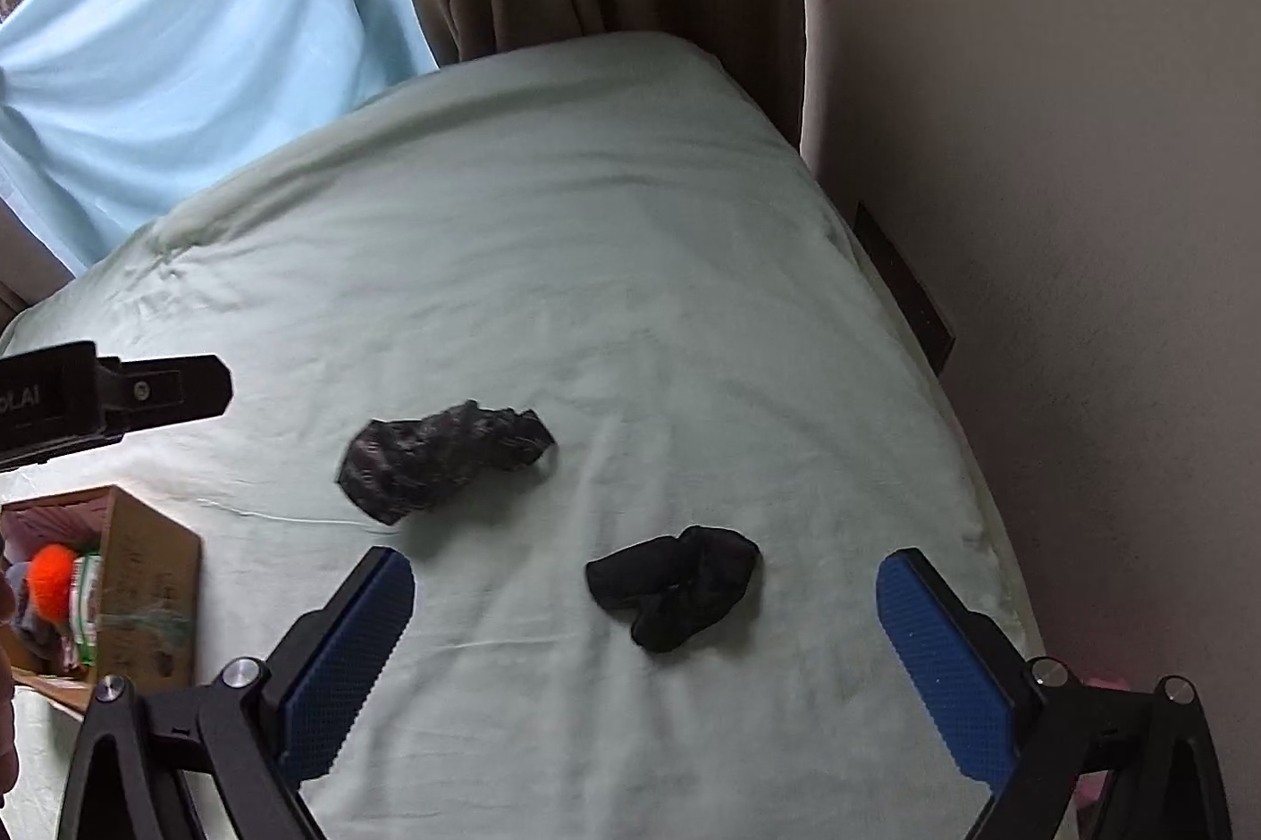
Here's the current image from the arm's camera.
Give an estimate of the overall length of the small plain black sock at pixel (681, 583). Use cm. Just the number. 8.4
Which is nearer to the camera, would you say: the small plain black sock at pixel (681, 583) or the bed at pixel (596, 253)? small plain black sock
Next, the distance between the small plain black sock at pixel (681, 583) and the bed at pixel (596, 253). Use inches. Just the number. 10.3
